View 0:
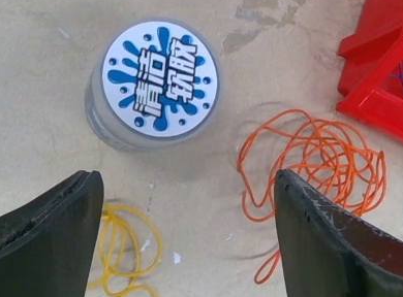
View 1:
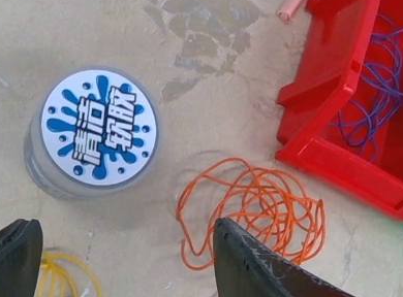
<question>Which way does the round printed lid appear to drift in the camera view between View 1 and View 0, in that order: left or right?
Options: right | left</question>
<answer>right</answer>
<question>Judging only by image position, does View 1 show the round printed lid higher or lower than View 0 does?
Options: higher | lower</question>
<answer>lower</answer>
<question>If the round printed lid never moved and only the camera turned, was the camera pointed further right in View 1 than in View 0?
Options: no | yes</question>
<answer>yes</answer>
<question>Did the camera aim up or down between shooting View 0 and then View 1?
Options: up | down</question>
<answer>up</answer>
